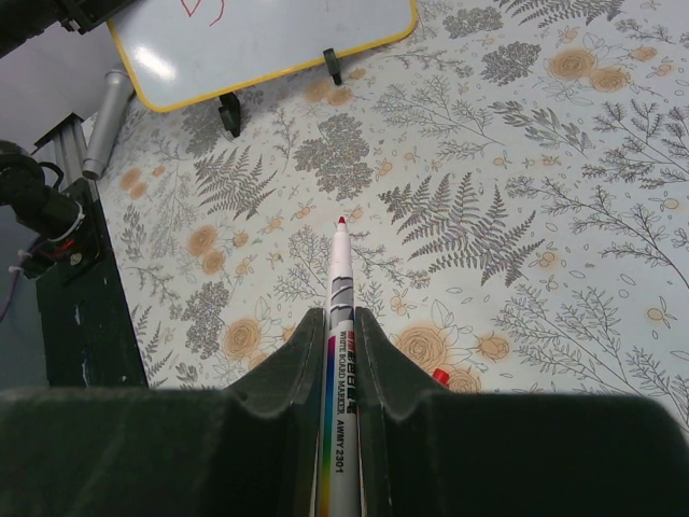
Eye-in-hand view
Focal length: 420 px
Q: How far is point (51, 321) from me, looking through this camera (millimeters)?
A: Approx. 528 mm
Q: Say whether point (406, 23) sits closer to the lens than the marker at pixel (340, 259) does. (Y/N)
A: N
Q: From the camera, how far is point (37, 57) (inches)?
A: Approx. 27.6 in
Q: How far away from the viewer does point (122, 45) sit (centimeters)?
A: Approx. 49.6 cm
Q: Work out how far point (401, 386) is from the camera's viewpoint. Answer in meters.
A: Approx. 0.083 m
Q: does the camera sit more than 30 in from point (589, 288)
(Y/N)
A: N
